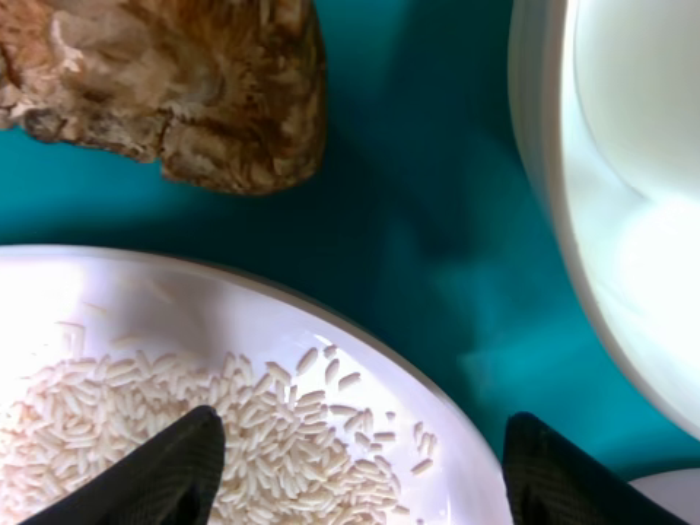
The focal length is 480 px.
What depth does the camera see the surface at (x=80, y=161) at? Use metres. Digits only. 0.091
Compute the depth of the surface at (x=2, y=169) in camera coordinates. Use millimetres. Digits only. 92
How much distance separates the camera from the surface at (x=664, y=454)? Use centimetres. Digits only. 12.0
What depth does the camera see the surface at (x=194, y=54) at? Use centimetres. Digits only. 6.3
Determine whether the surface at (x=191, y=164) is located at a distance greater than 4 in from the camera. no
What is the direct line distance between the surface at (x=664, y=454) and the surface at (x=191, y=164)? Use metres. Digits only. 0.133
